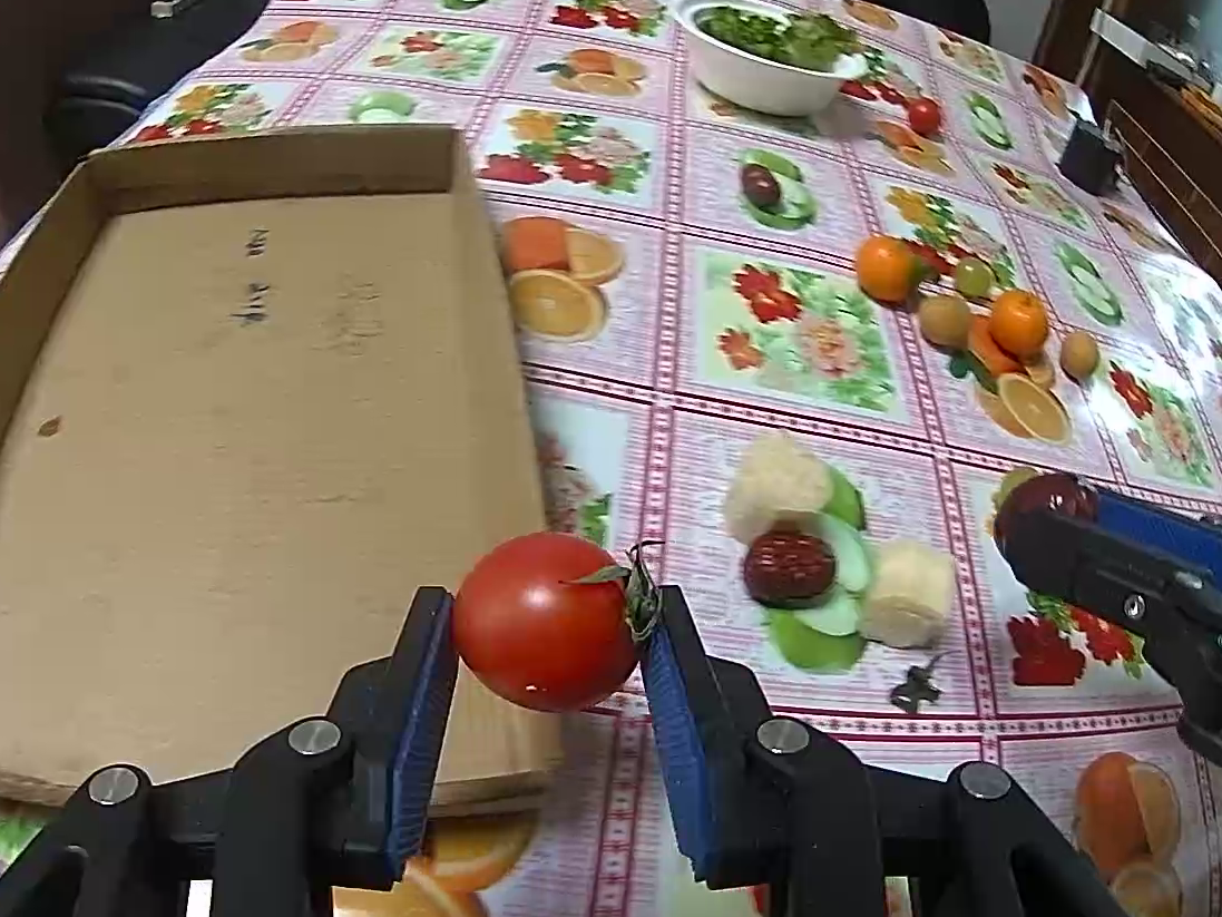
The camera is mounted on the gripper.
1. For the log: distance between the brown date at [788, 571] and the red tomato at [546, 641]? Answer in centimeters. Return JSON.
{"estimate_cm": 12.4}
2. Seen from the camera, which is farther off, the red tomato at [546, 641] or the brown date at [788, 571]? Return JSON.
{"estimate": "brown date"}
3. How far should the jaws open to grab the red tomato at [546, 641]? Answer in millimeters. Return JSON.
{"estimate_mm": 28}
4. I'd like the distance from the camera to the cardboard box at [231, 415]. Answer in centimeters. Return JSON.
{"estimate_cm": 23.0}
